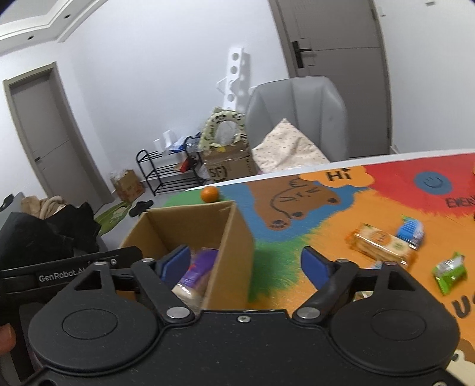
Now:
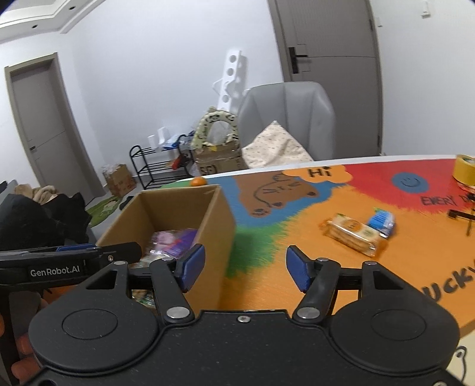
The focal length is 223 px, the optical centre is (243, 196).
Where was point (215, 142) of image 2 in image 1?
[223, 142]
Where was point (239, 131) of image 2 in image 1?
[247, 131]
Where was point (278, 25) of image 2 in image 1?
[280, 19]
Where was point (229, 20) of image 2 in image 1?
[229, 17]
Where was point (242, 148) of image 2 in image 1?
[252, 149]
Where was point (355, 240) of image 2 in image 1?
[384, 255]
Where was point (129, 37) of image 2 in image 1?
[128, 41]
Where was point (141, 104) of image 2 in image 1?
[145, 107]
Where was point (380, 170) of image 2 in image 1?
[401, 170]
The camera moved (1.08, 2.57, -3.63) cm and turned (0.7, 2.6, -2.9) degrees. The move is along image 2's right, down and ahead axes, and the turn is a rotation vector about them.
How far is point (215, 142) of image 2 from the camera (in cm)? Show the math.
Match in image 1: (223, 142)
Lens distortion: small
Corrected for the turn = (223, 142) rotated by (-0.7, -2.6, 2.9) degrees = (216, 143)
Shift in x = 216 − 215 = 1 px, too small to triangulate
Estimated depth ≈ 173.3 cm
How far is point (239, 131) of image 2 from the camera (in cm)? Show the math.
Match in image 1: (247, 131)
Lens distortion: small
Corrected for the turn = (247, 131) rotated by (-0.7, -2.6, 2.9) degrees = (240, 134)
Shift in y = 134 − 131 = 3 px, too small to triangulate
Estimated depth ≈ 102.6 cm
